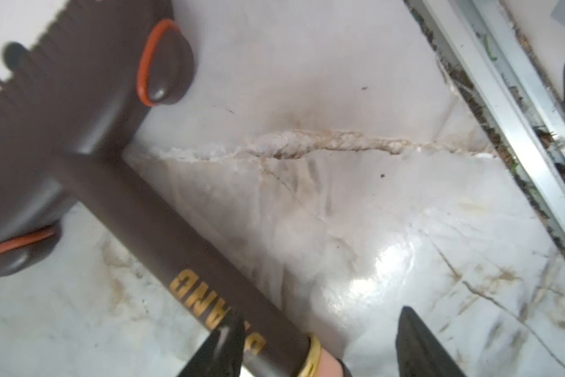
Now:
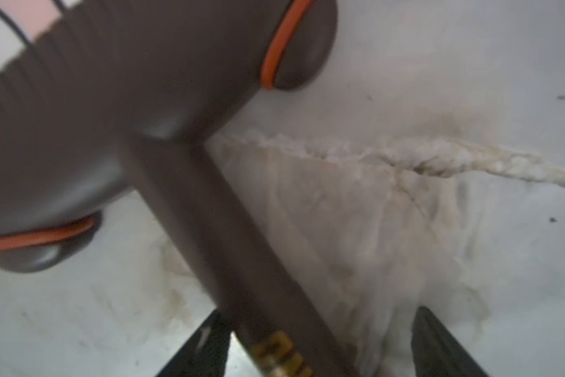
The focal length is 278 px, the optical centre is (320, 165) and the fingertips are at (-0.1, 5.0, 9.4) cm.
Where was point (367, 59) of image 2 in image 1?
[223, 85]
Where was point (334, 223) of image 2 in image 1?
[225, 206]
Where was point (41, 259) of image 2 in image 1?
[16, 263]
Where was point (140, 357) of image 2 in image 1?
[98, 339]
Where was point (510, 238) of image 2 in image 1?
[356, 195]
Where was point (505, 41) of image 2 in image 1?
[315, 57]
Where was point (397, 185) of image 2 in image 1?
[264, 170]
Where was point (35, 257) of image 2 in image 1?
[11, 260]
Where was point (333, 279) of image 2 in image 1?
[233, 250]
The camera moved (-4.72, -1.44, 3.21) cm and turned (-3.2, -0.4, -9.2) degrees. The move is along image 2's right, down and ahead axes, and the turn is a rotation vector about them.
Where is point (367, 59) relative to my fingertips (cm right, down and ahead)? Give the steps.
Same point in image 1: (223, 85)
Lens distortion: small
With the camera's turn undone = (223, 85) rotated by (3.2, 0.4, 9.2) degrees = (239, 53)
Shift in x = 239 - 367 = -128 px
Pixels from centre = 239 - 320 = -81 px
Depth = (focal length * move right - pixels from centre * move ahead) / shift = (278 * (-4.72) - (-81) * 3.21) / (-128) = (-1312.16 - (-260.01)) / (-128) = -1052.15 / (-128) = 8.2 cm
Right of the camera: about 1.4 cm
Down from the camera: about -2.9 cm
Offset = (right, down, depth) - fingertips = (1.4, -2.9, 8.2) - (-0.1, 5.0, 9.4) = (1.5, -7.9, -1.2) cm
Between the fingers? no
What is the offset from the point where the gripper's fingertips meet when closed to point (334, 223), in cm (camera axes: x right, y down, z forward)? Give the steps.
Same point in image 1: (225, 206)
Lens distortion: small
With the camera's turn undone = (225, 206) rotated by (3.2, 0.4, 9.2) degrees = (224, 175)
Shift in x = 224 - 334 = -110 px
Pixels from centre = 224 - 320 = -96 px
Depth = (focal length * move right - pixels from centre * move ahead) / shift = (278 * (-4.72) - (-96) * 3.21) / (-110) = (-1312.16 - (-308.16)) / (-110) = -1004 / (-110) = 9.1 cm
Right of the camera = (x - centre x) * depth / focal length = (334 - 320) * 9.1 / 278 = 0.5 cm
Down from the camera = (y - centre y) * depth / focal length = (223 - 165) * 9.1 / 278 = 1.9 cm
Offset = (right, down, depth) - fingertips = (0.5, 1.9, 9.1) - (-0.1, 5.0, 9.4) = (0.6, -3.1, -0.3) cm
Between the fingers? no
